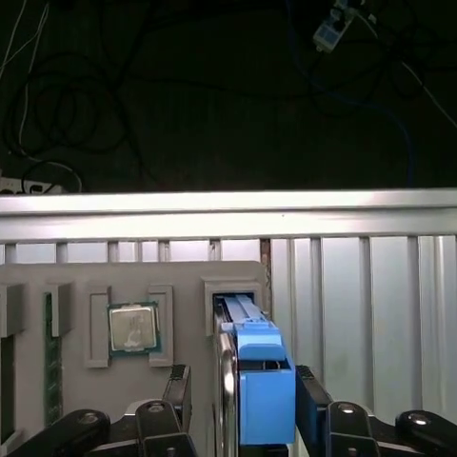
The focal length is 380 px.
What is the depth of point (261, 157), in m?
1.140
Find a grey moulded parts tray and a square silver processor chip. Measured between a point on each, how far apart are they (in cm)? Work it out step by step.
Grey moulded parts tray: pixel (106, 276), depth: about 28.4 cm
Square silver processor chip: pixel (131, 328), depth: about 27.2 cm
Difference in the image plane: about 4.3 cm
Depth difference = 28.4 - 27.2 = 1.2 cm
Straight-line distance = sqrt(difference in the image plane^2 + depth difference^2) = sqrt(4.3^2 + 1.2^2) = 4.5 cm
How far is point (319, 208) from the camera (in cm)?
30.0
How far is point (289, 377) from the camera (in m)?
0.136
